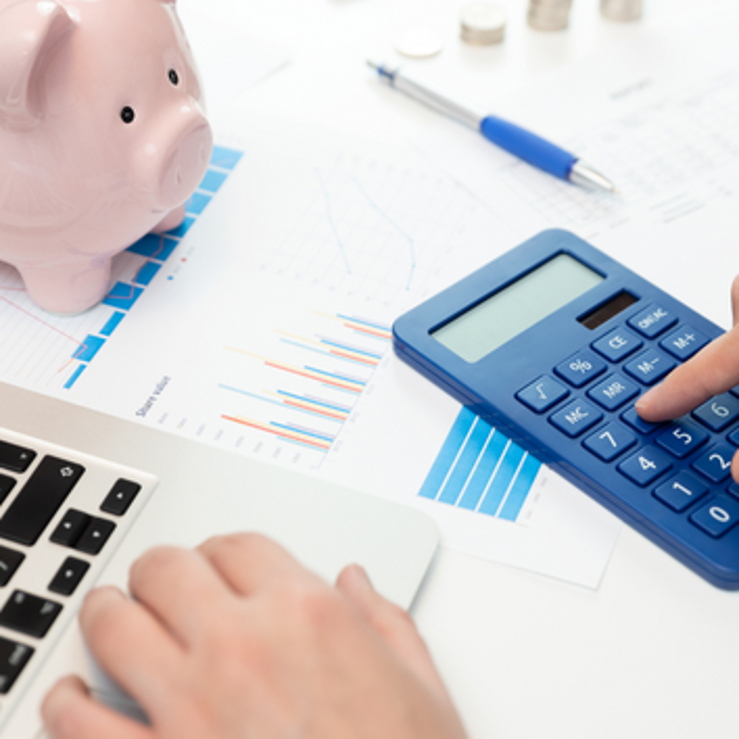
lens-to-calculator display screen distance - 19 inches
